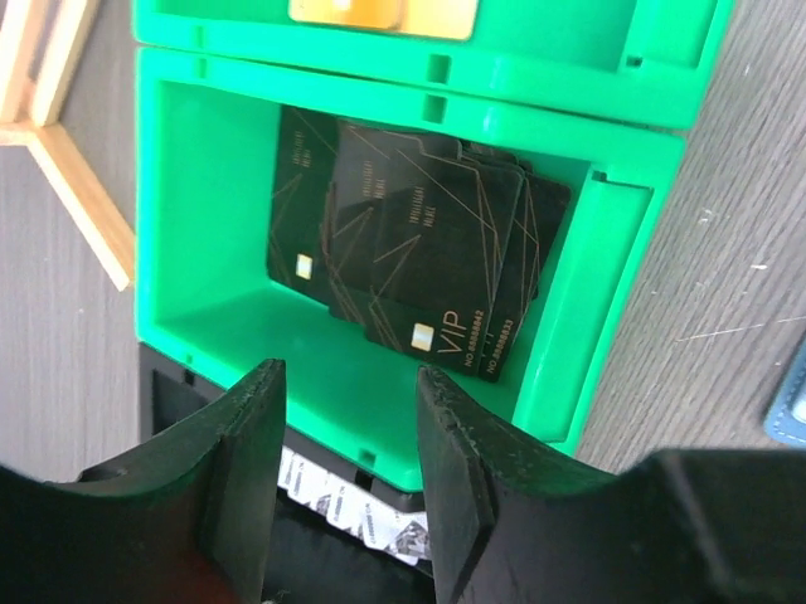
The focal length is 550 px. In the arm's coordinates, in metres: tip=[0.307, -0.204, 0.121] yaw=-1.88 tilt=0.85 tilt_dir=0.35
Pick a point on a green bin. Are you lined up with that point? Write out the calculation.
Green bin: at (218, 315)
Where the gripper would land if it went straight down: (476, 307)
Offset right in the picture ≈ -0.109 m
Offset up in the picture ≈ -0.011 m
Picture right, in the arm's axes = (cos(yaw), sin(yaw)) = (cos(-1.88), sin(-1.88)) = (-0.304, -0.953)
Picture up, in the arm's axes = (-sin(yaw), cos(yaw)) = (0.953, -0.304)
Move = offset right × picture right + offset up × picture up = -0.109 × (-0.304, -0.953) + (-0.011) × (0.953, -0.304) = (0.023, 0.107) m
New position = tip + move = (0.307, -0.204) + (0.023, 0.107) = (0.330, -0.097) m
Length of the move = √(0.023² + 0.107²) = 0.109 m
Lined up (within 0.02 m)? 0.109 ≥ 0.02, so no
